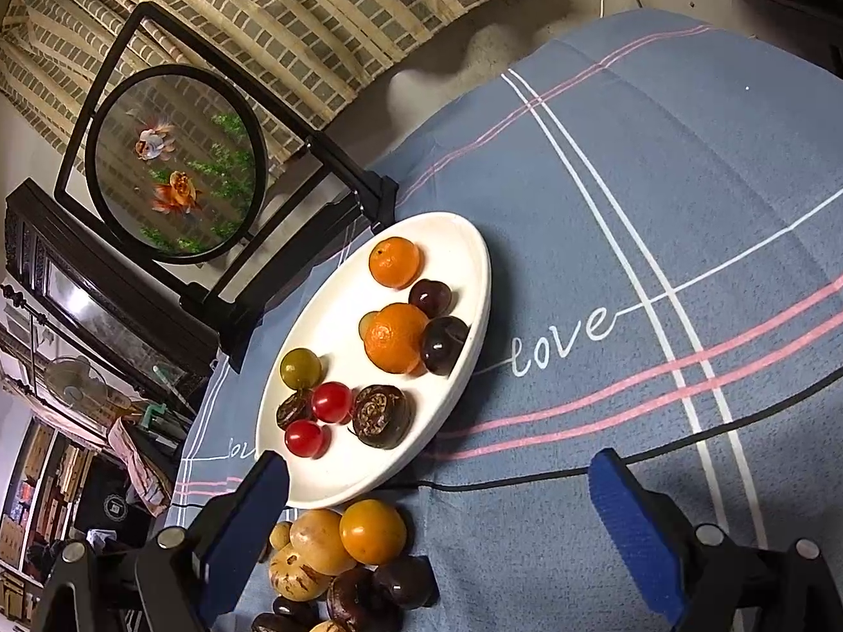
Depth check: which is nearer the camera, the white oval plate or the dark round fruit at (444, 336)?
The dark round fruit.
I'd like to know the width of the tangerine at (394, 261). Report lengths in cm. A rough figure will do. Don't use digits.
Four centimetres.
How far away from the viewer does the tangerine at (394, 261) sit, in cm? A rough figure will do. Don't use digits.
Thirty-two centimetres.
